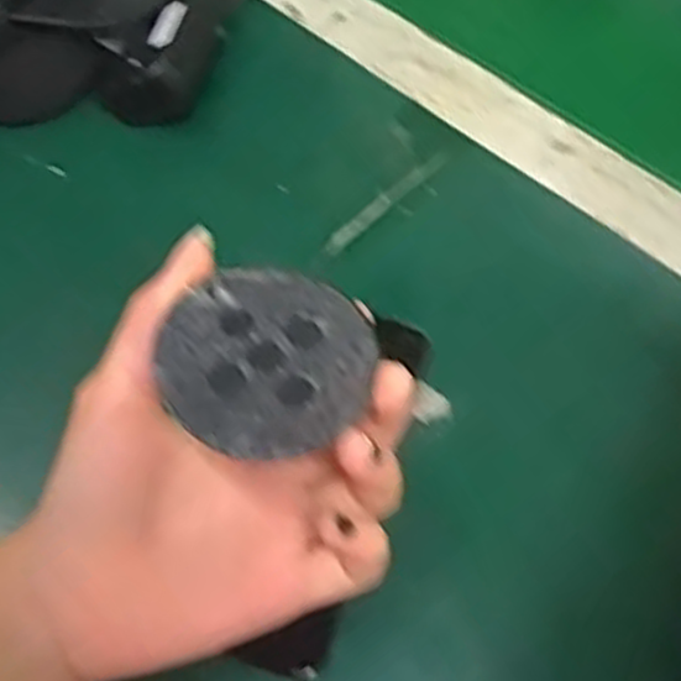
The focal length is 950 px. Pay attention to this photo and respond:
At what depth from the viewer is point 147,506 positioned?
27.6 cm

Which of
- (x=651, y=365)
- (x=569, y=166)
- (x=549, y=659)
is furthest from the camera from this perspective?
(x=569, y=166)

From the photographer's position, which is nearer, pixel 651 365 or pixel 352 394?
pixel 352 394

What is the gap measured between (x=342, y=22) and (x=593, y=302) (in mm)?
205

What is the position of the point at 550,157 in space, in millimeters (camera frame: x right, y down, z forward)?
(100, -88, 469)

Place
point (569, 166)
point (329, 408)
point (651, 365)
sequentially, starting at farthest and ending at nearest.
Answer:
point (569, 166) > point (651, 365) > point (329, 408)

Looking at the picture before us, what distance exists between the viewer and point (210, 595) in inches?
10.82

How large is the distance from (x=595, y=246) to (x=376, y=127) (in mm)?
121

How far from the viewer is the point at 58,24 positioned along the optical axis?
45.7 centimetres

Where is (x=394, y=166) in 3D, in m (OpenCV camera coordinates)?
(0.026, -0.085, 0.469)

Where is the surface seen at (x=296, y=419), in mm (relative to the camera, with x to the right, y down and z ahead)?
(-12, 22, 258)

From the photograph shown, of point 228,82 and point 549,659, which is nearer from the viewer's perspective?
point 549,659

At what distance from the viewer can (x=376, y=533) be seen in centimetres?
27.3

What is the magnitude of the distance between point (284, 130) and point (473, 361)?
0.153m

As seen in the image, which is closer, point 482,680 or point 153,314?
point 153,314

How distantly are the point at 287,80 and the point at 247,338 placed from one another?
256 millimetres

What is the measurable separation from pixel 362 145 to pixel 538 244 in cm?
9.8

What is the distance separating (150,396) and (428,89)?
27.3 centimetres

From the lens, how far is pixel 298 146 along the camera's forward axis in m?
0.475

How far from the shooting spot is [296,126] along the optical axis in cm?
47.9

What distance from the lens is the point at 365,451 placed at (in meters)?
0.256

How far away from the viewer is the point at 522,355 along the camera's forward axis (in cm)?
42.6

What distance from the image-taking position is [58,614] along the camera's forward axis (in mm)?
273
